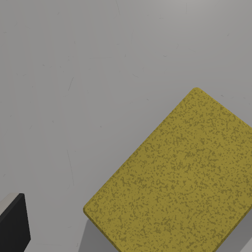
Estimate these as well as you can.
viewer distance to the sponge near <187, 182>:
131 millimeters
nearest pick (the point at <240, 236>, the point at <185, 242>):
the point at <185, 242>
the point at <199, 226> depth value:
125 millimeters
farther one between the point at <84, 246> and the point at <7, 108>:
the point at <7, 108>
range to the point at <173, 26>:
183 millimeters
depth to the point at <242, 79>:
167 millimeters
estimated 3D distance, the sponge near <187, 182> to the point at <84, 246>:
88 millimeters
